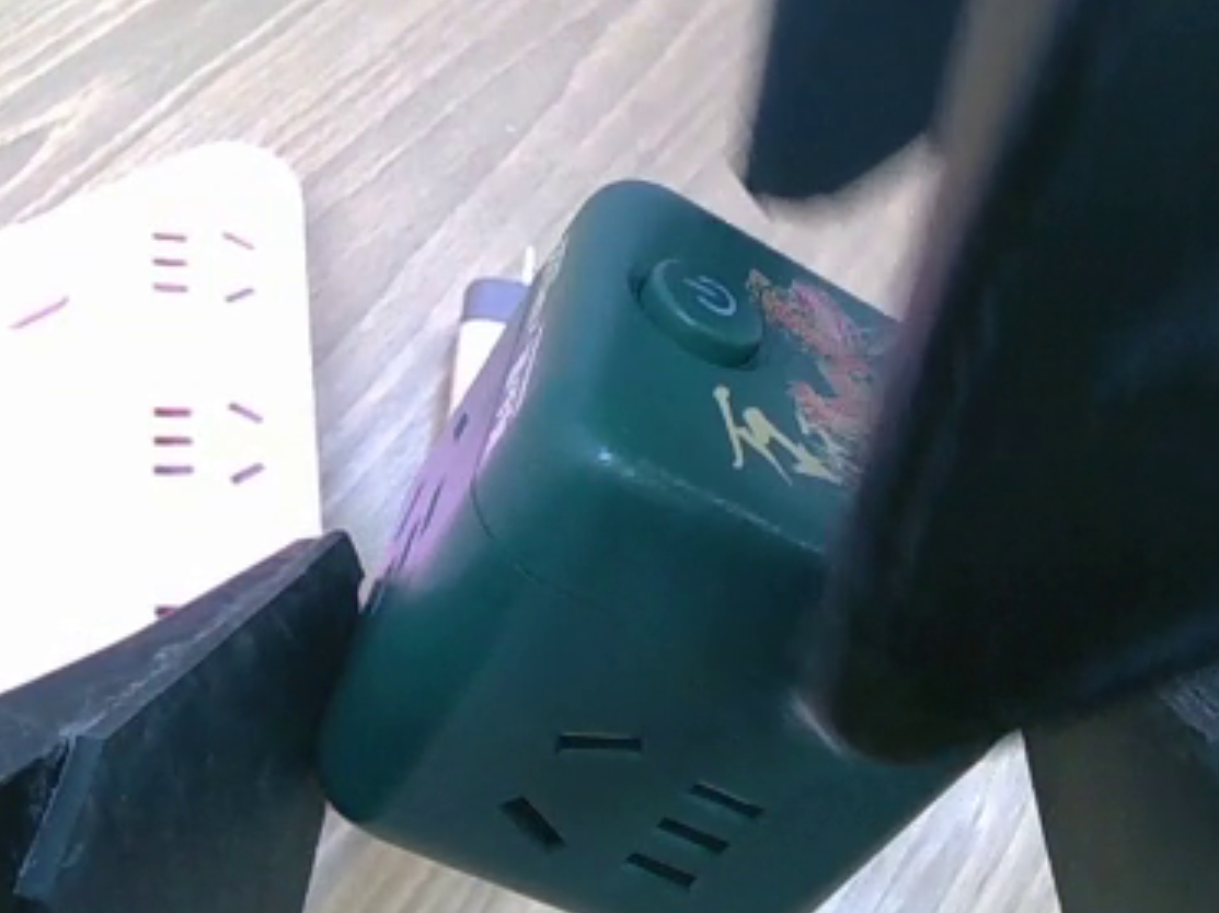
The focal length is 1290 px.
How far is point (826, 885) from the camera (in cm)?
12.8
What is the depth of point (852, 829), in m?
0.123
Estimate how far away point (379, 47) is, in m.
0.352
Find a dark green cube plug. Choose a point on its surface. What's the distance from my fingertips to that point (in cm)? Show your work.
Where the fingertips would meet: at (684, 566), depth ~ 14.9 cm
Dark green cube plug: at (563, 720), depth ~ 11.7 cm
Forward = object depth - fingertip depth = 11.7 - 14.9 = -3.2 cm
Right of the fingertips ~ -1.0 cm
Down from the fingertips ~ 1.1 cm
Distance = sqrt(forward**2 + right**2 + down**2) = sqrt((-3.2)**2 + (-1.0)**2 + 1.1**2) = 3.5 cm
